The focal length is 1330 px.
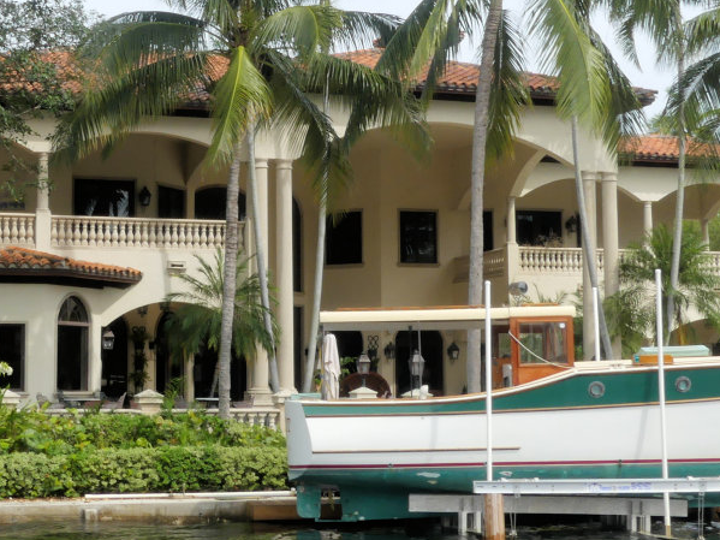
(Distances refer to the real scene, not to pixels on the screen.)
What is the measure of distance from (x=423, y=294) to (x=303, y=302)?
2.98 meters

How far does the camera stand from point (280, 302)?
26975 millimetres

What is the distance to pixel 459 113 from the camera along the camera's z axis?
29148mm

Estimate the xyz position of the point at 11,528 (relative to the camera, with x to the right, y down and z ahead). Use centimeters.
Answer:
(-463, 343, 1764)

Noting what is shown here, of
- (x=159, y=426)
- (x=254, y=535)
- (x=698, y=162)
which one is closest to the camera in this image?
(x=254, y=535)

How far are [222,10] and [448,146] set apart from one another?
11202 mm

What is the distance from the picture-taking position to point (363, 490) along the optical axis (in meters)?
18.3

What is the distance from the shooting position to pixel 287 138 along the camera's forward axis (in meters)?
27.2

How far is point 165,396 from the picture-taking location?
2398cm

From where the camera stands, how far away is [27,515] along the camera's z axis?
59.4 ft

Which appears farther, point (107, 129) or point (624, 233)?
point (624, 233)

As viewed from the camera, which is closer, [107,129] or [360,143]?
[107,129]

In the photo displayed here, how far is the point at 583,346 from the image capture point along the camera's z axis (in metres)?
28.3

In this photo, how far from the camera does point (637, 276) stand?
28.5 m

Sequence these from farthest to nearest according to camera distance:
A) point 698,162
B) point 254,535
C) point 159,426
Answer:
point 698,162 > point 159,426 > point 254,535

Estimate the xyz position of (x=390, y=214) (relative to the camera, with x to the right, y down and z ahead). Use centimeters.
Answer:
(74, -137, 3295)

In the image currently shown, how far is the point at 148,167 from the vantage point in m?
30.5

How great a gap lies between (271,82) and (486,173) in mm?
10218

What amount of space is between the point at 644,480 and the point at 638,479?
13.7 inches

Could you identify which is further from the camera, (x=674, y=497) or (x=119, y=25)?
(x=119, y=25)

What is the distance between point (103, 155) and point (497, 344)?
10.8 m

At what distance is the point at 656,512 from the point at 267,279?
1176 centimetres

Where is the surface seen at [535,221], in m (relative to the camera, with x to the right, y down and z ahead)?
(4.54, -1.26, 34.81)
